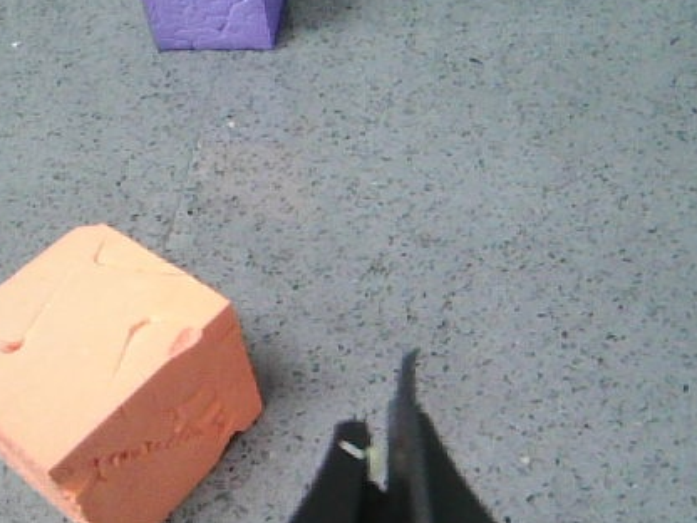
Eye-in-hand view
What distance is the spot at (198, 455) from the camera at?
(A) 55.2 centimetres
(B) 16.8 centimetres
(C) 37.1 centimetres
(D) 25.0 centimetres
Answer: (D) 25.0 centimetres
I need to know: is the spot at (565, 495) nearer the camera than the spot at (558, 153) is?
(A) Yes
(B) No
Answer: (A) Yes
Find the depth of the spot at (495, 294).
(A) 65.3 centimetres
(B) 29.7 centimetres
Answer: (B) 29.7 centimetres
